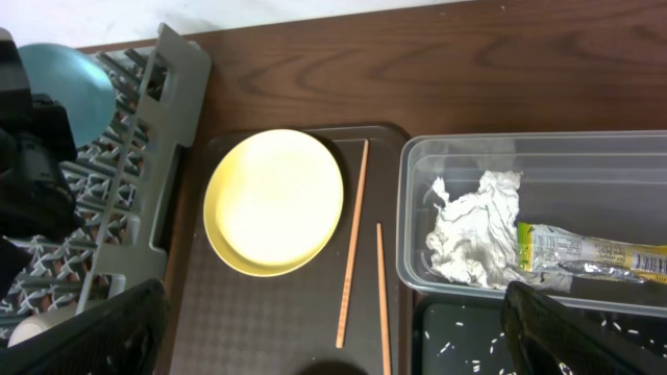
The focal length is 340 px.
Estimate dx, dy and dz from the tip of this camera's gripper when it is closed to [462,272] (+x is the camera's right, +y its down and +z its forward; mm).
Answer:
(126, 47, 226)

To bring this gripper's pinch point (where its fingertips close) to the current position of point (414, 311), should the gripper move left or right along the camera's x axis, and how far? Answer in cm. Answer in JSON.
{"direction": "right", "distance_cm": 8.6}

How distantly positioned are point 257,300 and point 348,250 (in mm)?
124

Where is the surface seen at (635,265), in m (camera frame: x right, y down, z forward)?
(0.260, 0.067, 0.286)

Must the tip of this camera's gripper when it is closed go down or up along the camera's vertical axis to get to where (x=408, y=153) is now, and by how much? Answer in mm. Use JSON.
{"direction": "up", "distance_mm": 63}

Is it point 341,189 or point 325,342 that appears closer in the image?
point 325,342

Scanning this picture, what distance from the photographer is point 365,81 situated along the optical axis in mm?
452

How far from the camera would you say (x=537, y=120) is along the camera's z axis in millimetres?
376

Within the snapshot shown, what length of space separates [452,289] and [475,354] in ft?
0.32

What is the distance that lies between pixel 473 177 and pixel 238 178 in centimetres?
29.4

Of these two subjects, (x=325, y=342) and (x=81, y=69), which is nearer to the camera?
(x=325, y=342)

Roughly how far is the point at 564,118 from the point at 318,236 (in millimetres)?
305

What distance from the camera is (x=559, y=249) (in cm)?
30.7

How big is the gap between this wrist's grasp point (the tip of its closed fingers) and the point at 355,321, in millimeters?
290

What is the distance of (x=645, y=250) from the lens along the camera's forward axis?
0.951 ft

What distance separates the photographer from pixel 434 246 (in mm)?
344

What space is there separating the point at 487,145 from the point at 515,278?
130 millimetres

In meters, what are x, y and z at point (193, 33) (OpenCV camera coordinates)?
(-0.234, -0.260, 0.574)

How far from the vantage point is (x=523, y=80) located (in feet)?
1.29

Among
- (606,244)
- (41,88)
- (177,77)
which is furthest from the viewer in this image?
(177,77)

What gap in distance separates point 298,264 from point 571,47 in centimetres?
40.5

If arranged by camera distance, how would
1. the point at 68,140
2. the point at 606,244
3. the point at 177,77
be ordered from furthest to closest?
the point at 177,77
the point at 68,140
the point at 606,244

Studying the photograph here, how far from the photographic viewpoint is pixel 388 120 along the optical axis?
0.43 m

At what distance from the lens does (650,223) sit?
0.32m

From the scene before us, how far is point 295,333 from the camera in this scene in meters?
0.38

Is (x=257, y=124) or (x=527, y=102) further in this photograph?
(x=257, y=124)

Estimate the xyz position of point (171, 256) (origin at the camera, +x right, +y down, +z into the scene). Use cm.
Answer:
(-21.2, 9.4, 45.0)
